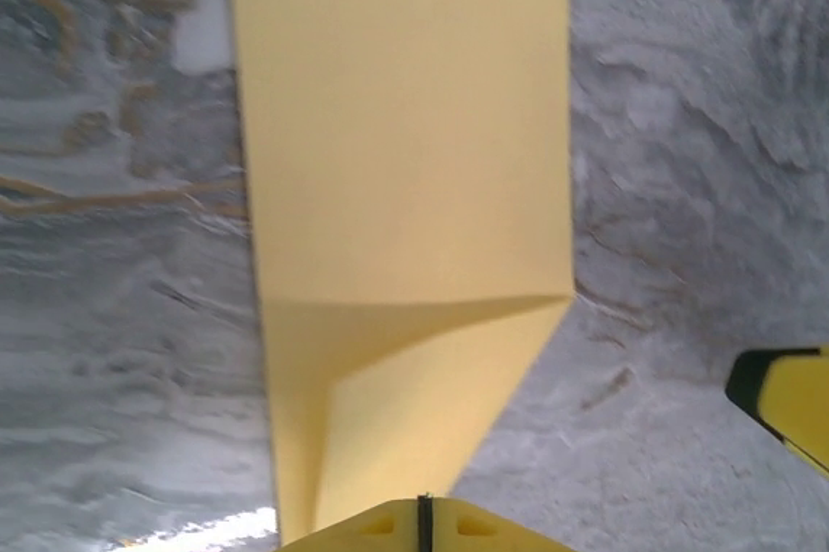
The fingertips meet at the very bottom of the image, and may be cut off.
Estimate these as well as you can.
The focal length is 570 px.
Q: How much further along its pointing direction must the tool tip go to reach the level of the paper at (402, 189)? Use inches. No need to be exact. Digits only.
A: 3
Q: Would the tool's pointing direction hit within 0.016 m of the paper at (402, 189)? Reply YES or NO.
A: NO
